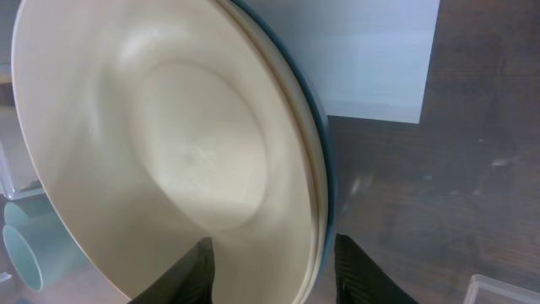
distance from fingertips to the plate at pixel [164, 138] in m?

Distance is 0.141 m.

